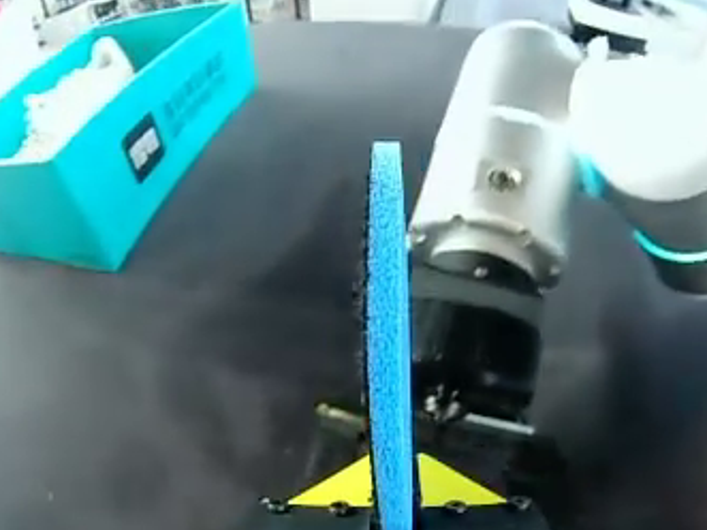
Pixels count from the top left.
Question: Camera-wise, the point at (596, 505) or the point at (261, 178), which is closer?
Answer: The point at (596, 505) is closer to the camera.

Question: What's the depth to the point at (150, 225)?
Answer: I'd say 441mm.

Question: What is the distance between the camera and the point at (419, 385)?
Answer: It's 172mm away.

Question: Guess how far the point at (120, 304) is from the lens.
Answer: The point at (120, 304) sits about 374mm away.

